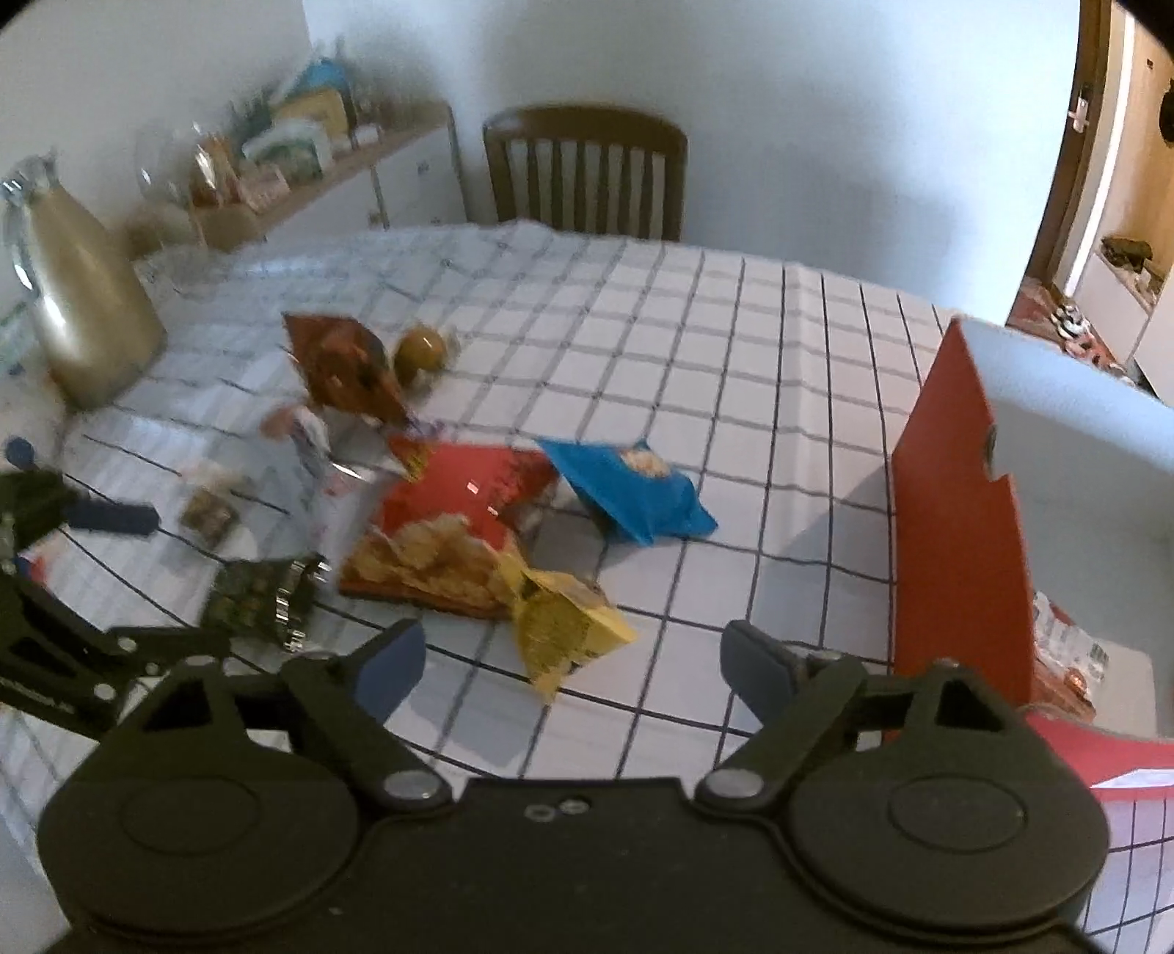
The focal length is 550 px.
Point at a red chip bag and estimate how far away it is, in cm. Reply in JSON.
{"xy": [456, 529], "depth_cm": 23.1}
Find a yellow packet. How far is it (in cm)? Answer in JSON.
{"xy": [565, 624], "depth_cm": 21.2}
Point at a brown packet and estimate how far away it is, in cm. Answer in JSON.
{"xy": [344, 366], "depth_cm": 29.6}
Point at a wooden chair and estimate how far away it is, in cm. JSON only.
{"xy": [587, 169], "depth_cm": 98.6}
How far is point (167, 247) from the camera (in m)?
0.565
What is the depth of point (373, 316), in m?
0.439
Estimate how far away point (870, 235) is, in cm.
92.6
